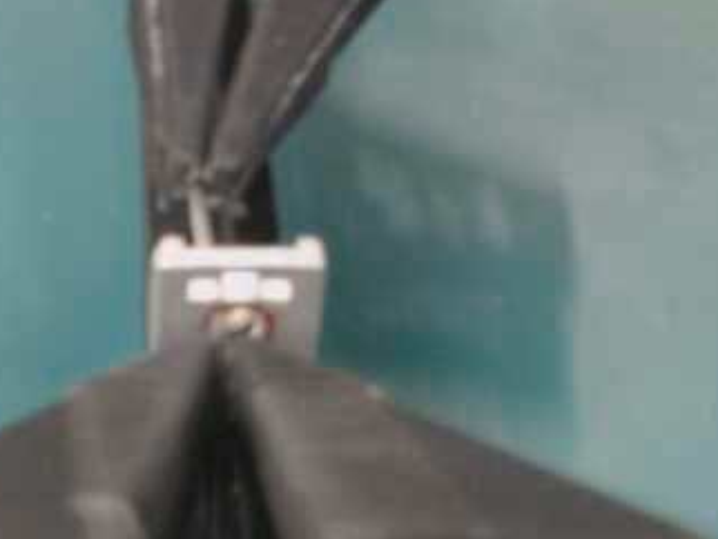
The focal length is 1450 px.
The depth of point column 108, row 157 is 27.5 cm.
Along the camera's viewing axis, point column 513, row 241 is 27.3 cm out.
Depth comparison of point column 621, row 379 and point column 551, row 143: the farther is point column 551, row 143.
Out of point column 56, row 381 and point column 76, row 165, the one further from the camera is point column 76, row 165.
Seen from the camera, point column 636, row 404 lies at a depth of 24.7 cm.
